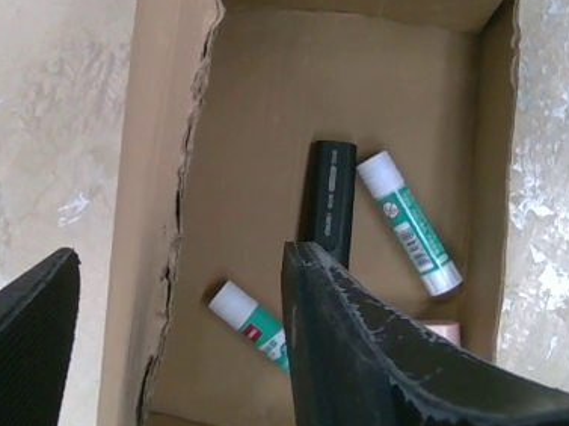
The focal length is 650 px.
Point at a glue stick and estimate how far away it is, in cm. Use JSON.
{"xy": [420, 242], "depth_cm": 35.5}
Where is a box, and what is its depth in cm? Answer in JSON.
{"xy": [287, 56], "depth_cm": 38.9}
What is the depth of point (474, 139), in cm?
36.9
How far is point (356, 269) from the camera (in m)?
0.37
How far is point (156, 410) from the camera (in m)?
0.38
